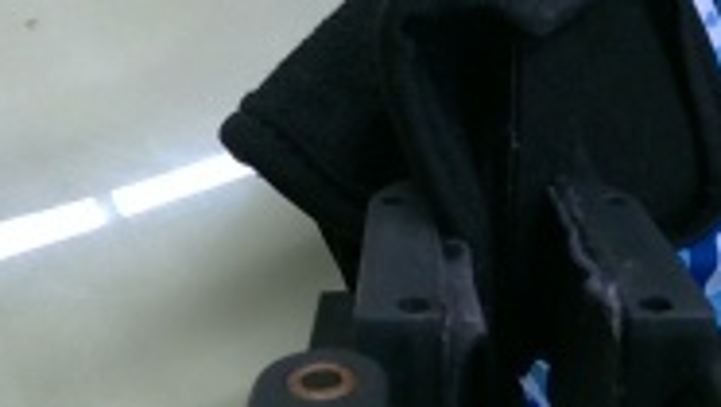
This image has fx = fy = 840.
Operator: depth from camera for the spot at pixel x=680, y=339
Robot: roughly 0.07 meters
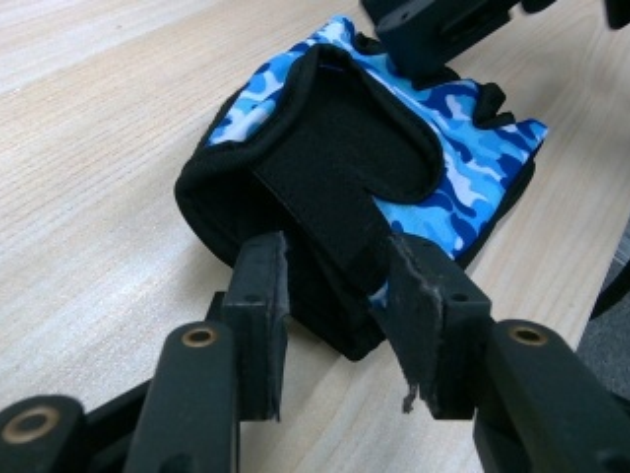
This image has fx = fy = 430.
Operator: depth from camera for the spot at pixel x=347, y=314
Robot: roughly 0.10 meters
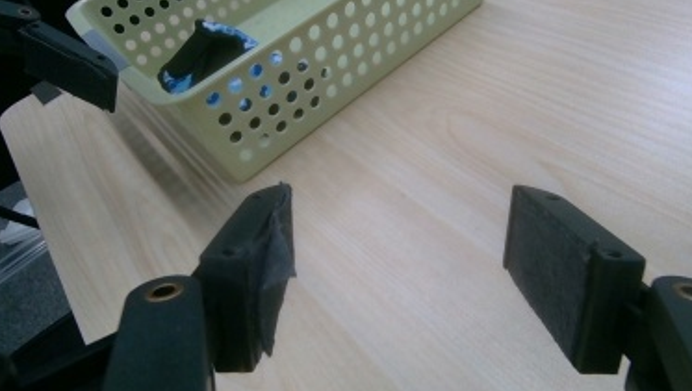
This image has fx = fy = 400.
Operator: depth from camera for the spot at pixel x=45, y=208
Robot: roughly 0.31 meters
